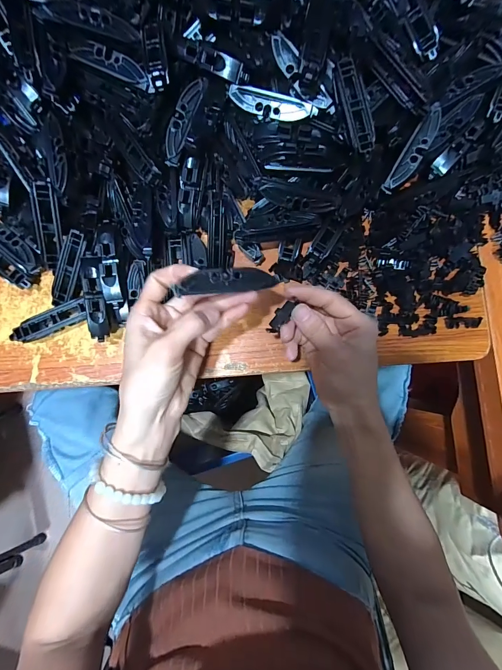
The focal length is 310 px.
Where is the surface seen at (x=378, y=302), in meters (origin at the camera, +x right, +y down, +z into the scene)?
(0.131, -0.033, 0.321)

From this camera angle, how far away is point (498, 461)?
32.6 cm

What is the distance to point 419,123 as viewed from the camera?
27.4 cm

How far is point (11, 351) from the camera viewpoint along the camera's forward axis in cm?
30.3

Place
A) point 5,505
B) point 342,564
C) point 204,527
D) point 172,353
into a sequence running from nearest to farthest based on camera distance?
point 172,353
point 342,564
point 204,527
point 5,505

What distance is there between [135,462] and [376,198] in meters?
0.316

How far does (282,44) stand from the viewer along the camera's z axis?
266mm

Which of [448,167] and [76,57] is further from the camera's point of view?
[448,167]

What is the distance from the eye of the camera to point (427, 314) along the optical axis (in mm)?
315

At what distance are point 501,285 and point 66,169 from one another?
1.435ft

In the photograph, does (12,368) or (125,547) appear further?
(12,368)

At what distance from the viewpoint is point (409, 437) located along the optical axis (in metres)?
0.559

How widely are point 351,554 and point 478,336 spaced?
0.934ft

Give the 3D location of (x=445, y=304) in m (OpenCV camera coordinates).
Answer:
(0.195, -0.031, 0.313)

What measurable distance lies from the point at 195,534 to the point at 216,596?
0.350 ft

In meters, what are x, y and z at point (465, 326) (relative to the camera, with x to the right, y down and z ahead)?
(0.219, -0.009, 0.318)

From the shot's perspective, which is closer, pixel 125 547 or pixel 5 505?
pixel 125 547

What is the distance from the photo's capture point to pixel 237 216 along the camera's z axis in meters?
0.312

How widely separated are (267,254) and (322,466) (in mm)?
309

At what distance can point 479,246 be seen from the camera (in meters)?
0.332

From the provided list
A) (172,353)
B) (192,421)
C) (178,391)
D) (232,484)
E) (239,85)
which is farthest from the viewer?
(192,421)

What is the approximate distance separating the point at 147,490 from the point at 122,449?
0.047m

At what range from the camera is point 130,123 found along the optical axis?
28.4 cm
